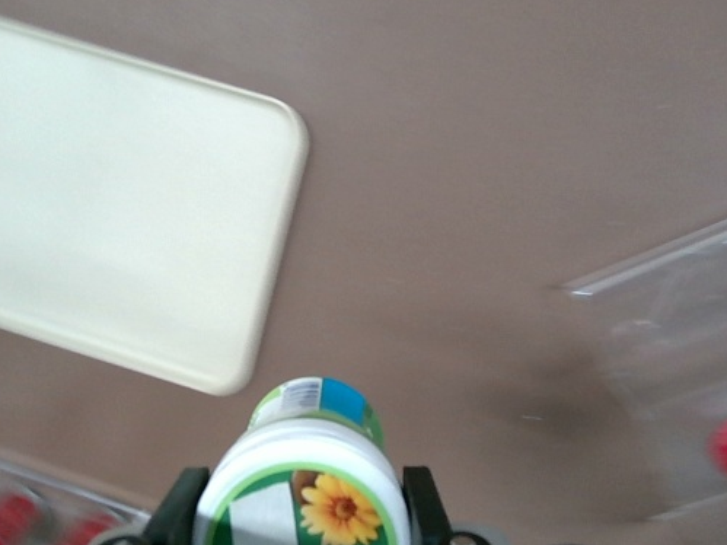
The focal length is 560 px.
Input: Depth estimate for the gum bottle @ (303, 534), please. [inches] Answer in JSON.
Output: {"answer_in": 5.1}
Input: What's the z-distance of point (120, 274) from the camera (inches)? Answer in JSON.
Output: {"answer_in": 19.9}
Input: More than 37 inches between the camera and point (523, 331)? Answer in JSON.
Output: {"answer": false}
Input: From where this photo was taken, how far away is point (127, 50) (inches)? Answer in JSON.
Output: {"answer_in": 18.5}
